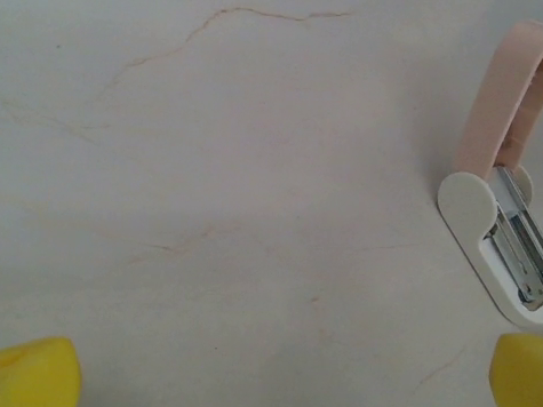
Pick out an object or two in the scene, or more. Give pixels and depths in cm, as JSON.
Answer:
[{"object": "stapler", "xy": [503, 232], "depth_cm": 16.6}]

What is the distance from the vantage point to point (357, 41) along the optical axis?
0.212 metres

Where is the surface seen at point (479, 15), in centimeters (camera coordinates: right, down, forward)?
(12.3, -11.1, 26.0)

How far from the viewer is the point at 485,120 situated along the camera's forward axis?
152 mm

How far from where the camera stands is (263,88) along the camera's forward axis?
180 millimetres

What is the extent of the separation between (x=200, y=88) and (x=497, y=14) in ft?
0.673

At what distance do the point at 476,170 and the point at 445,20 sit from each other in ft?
0.407

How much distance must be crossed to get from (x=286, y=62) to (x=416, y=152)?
6.8 cm

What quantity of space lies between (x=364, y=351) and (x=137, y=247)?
0.079 meters

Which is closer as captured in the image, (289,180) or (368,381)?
(368,381)

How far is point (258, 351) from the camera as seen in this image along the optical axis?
136 millimetres

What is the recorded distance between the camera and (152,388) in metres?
0.122

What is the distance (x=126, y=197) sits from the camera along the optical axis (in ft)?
0.466

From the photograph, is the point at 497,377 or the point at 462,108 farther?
the point at 462,108

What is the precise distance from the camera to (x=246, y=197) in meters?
0.156

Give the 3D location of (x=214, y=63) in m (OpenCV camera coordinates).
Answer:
(-0.023, -0.056, 0.177)

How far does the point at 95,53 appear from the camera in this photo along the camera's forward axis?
0.527 ft
